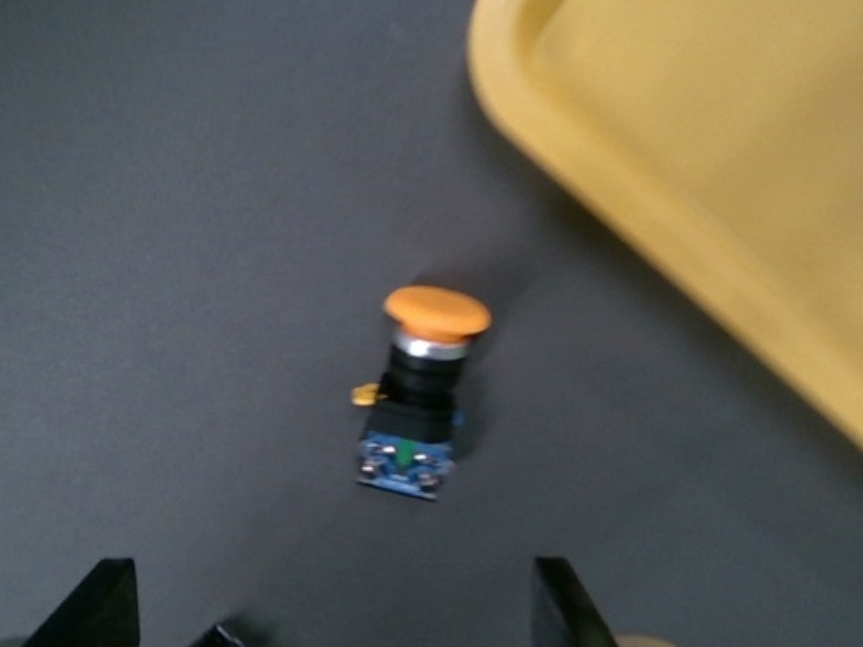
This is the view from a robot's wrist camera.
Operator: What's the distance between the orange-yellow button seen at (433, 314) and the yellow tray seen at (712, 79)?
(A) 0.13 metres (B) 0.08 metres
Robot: A
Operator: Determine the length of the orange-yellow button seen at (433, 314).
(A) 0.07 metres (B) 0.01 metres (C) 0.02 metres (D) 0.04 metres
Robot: D
